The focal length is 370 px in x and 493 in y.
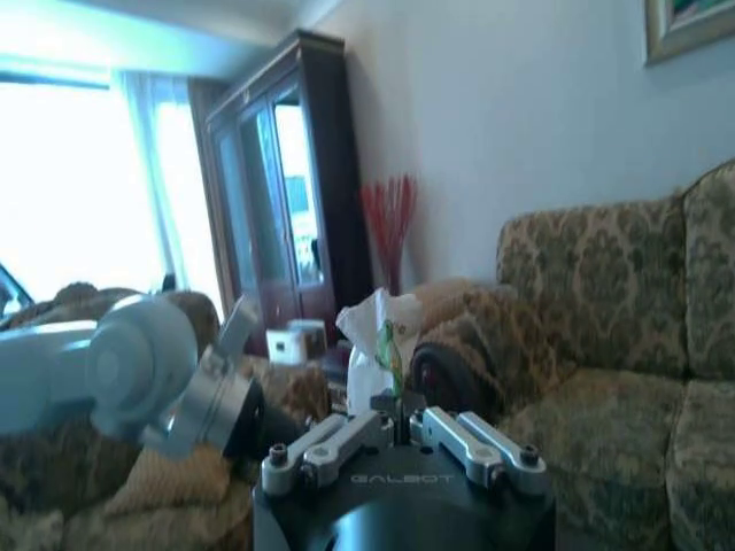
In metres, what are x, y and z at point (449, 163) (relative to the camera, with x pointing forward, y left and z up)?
(2.316, -0.493, 0.558)

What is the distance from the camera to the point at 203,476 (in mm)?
1197

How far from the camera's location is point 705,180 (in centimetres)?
135.7

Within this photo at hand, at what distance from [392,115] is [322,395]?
173.1 centimetres

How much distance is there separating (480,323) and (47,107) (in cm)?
380.7

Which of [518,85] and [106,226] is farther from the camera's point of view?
[106,226]

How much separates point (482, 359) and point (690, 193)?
2.974 ft

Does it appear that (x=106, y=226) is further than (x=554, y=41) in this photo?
Yes

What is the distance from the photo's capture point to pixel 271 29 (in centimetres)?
313.5

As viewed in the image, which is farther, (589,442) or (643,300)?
(643,300)

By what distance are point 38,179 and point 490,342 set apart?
3744mm

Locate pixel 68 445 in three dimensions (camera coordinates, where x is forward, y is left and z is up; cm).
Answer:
(120.1, 97.7, -39.5)

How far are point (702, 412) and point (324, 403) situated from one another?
118.4 cm

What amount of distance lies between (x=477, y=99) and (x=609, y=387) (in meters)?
1.356

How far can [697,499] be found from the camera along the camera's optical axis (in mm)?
889

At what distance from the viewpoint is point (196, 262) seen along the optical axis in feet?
12.470

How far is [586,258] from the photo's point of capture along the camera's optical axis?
1568 millimetres

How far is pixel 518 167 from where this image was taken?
202.5 cm

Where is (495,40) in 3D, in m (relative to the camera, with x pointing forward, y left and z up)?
(2.017, -0.681, 0.989)

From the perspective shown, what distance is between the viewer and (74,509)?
1.255 m

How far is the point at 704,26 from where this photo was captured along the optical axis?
56.83 inches

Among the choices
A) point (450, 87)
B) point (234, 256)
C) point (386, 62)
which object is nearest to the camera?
point (450, 87)

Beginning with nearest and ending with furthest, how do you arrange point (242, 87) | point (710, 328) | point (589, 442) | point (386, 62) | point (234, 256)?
point (589, 442) → point (710, 328) → point (386, 62) → point (242, 87) → point (234, 256)
